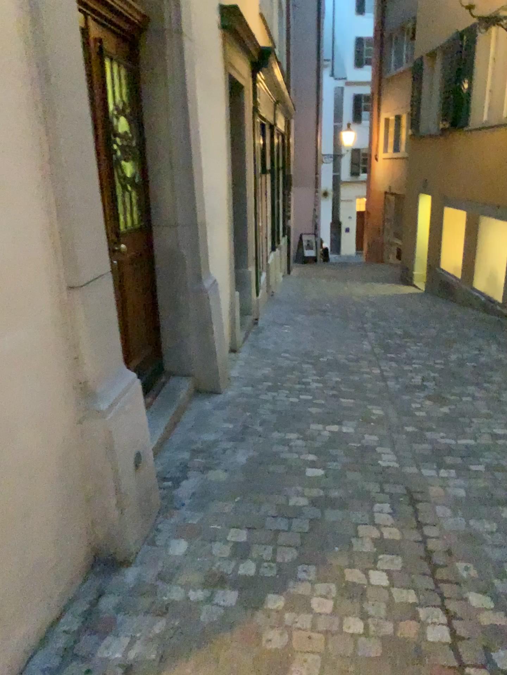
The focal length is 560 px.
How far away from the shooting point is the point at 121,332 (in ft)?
11.9

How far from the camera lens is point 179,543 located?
2297mm

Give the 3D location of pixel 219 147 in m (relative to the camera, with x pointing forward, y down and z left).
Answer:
(4.56, -1.50, 0.27)

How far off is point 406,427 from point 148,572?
6.86 ft

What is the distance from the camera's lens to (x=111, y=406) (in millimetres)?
2123

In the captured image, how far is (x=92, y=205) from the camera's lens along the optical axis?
6.70 ft

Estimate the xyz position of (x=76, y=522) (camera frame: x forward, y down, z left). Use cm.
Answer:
(201, 69, 64)

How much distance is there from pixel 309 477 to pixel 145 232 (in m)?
1.95

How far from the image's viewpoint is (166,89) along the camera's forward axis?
352 cm

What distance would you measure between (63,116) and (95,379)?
3.06ft

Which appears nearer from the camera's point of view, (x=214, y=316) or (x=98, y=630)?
(x=98, y=630)

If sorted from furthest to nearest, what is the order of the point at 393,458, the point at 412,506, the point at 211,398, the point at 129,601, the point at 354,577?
the point at 211,398 → the point at 393,458 → the point at 412,506 → the point at 354,577 → the point at 129,601

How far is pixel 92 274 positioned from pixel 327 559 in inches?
56.8

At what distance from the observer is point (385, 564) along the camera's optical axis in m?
2.19

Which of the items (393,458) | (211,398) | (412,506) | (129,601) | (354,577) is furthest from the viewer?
(211,398)

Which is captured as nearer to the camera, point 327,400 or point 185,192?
point 185,192

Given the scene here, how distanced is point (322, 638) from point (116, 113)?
9.92ft

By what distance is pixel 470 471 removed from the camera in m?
2.98

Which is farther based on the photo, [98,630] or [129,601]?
[129,601]

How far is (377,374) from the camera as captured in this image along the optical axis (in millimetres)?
4793

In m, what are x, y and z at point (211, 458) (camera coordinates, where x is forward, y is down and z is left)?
(3.08, 0.71, 0.23)

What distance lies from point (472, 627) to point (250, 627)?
0.74m

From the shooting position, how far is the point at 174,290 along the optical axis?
3.88 metres
